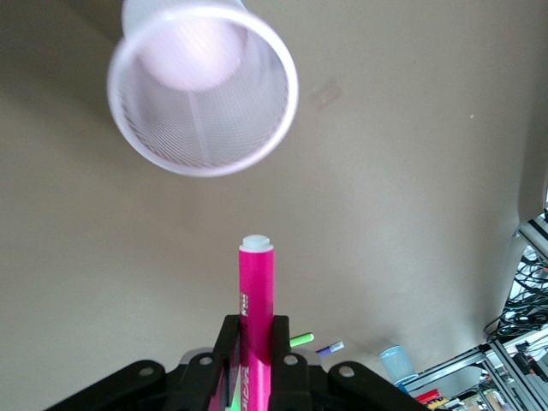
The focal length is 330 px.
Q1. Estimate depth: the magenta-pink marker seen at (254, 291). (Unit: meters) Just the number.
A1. 0.139

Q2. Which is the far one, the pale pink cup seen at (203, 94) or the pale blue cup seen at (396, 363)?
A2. pale blue cup

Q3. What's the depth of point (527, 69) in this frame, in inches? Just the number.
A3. 13.6

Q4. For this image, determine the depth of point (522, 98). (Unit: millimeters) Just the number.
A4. 376

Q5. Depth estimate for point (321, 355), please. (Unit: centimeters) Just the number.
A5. 84.3

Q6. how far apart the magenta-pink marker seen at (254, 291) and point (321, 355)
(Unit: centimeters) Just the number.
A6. 79.1

